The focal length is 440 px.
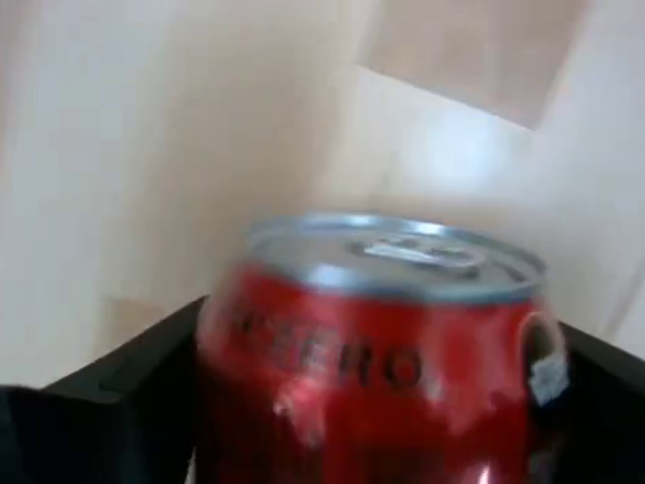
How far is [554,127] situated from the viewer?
0.336 feet

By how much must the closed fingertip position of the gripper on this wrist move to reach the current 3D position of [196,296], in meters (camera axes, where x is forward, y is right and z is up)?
(0.001, -0.042, 0.005)

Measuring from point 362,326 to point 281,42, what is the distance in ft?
0.22

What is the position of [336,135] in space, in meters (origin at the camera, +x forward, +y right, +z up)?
(0.102, 0.003, 0.025)

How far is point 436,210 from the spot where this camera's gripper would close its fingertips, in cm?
3.2

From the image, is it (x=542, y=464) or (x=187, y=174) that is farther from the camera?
(x=187, y=174)

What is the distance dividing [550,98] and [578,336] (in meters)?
0.06

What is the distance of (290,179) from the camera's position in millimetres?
104

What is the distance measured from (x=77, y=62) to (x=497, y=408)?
11.0 cm

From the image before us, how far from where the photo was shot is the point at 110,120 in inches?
3.97

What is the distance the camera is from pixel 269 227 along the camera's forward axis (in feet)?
0.35

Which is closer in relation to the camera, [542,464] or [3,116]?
[542,464]

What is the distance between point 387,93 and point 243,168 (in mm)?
38

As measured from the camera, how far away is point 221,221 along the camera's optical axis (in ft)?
0.35

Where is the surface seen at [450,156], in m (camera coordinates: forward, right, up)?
(0.104, 0.031, 0.020)

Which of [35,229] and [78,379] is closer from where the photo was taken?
[78,379]

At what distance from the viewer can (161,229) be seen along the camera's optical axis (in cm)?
10.7

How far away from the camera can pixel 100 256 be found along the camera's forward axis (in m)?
0.11

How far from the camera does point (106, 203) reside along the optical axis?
0.10 metres

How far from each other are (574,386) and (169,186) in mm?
94

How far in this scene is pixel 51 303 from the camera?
0.11 m

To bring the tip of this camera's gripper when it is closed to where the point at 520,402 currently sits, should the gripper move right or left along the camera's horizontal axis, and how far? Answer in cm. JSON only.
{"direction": "right", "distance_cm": 2.0}

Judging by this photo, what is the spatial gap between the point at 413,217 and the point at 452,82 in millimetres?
32

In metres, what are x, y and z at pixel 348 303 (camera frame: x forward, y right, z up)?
(0.066, 0.004, -0.009)
